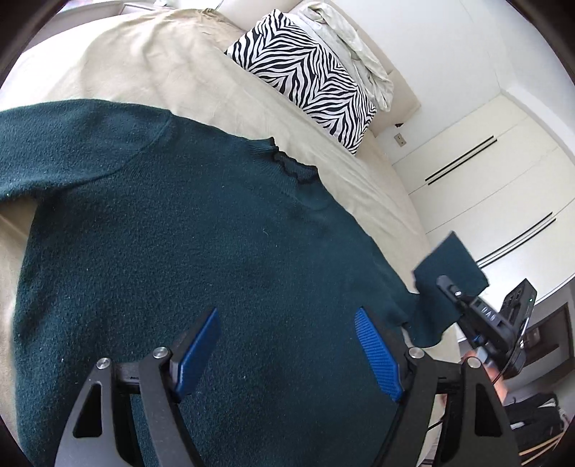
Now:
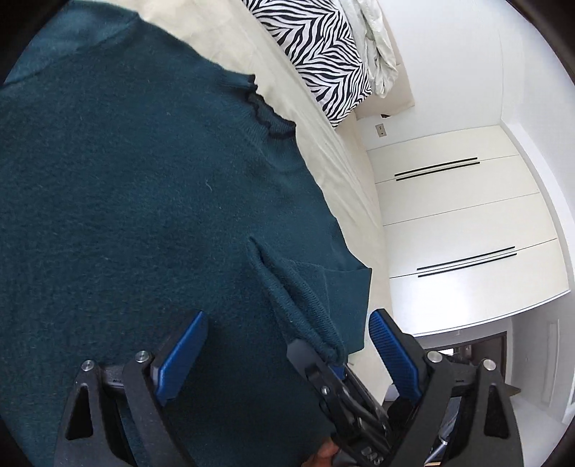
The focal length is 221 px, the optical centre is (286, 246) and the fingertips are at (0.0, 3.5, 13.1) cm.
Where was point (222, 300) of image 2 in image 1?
[290, 307]
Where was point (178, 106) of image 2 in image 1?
[228, 179]
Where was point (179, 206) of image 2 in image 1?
[249, 249]
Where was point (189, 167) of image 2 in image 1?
[249, 222]
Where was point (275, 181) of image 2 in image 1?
[313, 219]
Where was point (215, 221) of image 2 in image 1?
[275, 255]
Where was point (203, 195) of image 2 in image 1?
[263, 239]
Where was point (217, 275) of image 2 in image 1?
[284, 291]
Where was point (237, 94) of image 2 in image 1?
[265, 157]
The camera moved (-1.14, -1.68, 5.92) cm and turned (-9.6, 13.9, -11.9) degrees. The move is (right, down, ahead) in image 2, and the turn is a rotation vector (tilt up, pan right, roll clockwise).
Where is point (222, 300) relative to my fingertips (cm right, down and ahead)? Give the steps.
In image 1: (290, 307)
Lens distortion: small
Without the rotation = (290, 307) rotated by (9.6, -13.9, 11.9) degrees = (228, 264)
Parallax in y = 264 - 300 = -36 px
Pixels from centre = 264 - 246 = 18 px
Depth = (focal length * move down - pixels from centre * move ahead) / parallax = (221 * (-1.68) - 18 * 5.92) / (-36) = (-371.28 - 106.56) / (-36) = -477.84 / (-36) = 13.3 cm
Right of the camera ~ -4.1 cm
Down from the camera ~ 3.5 cm
Offset = (right, down, depth) - fingertips = (-4.1, 3.5, 13.3) - (0.0, 3.5, 13.1) = (-4.1, 0.0, 0.2) cm
Would the fingertips close on that exact spot? maybe
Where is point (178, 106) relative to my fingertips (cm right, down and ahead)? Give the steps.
In image 1: (228, 179)
Lens distortion: too large to triangulate
Depth by eye ~ 11.7 cm
Right of the camera ~ -7.5 cm
Down from the camera ~ -9.7 cm
Offset = (right, down, depth) - fingertips = (-7.5, -9.7, 11.7) - (0.0, 3.5, 13.1) = (-7.5, -13.2, -1.4) cm
Would the fingertips close on that exact spot? no
